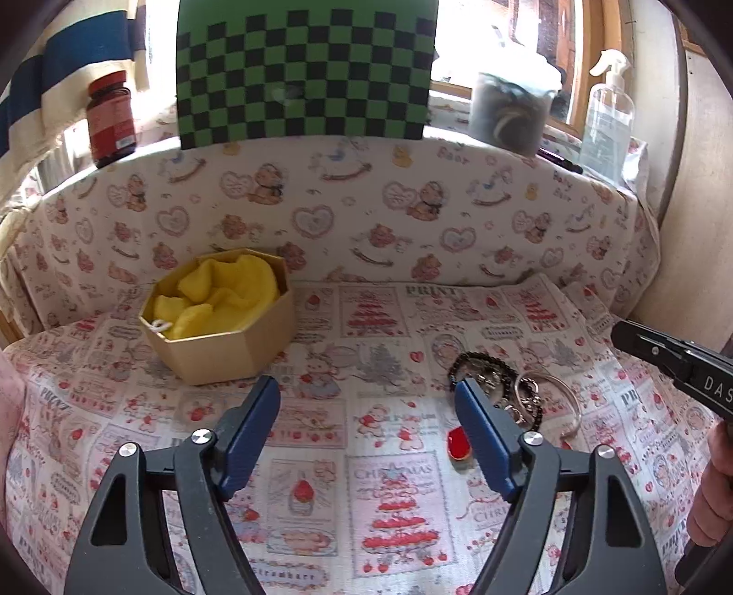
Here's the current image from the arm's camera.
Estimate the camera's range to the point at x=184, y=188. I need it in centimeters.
around 19 cm
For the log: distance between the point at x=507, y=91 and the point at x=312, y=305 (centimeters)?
around 27 cm
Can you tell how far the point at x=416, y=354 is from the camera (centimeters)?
around 21 cm
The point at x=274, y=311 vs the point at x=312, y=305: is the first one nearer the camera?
yep
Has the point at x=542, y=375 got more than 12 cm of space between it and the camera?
yep
